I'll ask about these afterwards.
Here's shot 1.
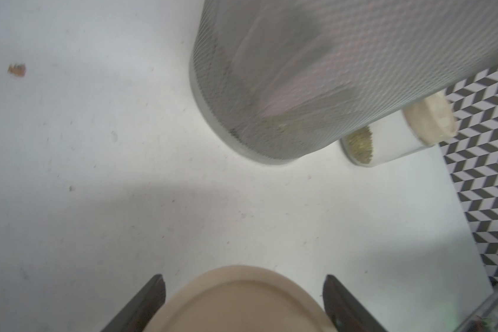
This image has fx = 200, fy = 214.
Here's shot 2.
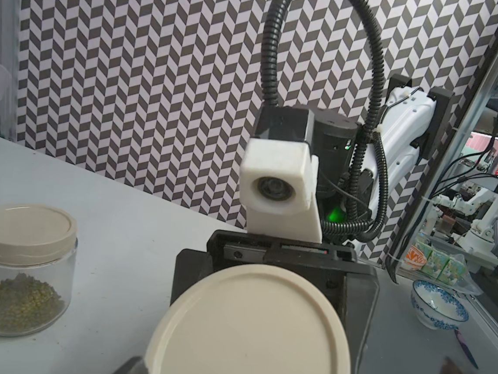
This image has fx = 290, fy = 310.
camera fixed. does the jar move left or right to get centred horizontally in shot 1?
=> Left.
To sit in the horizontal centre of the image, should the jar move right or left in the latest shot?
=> Right.
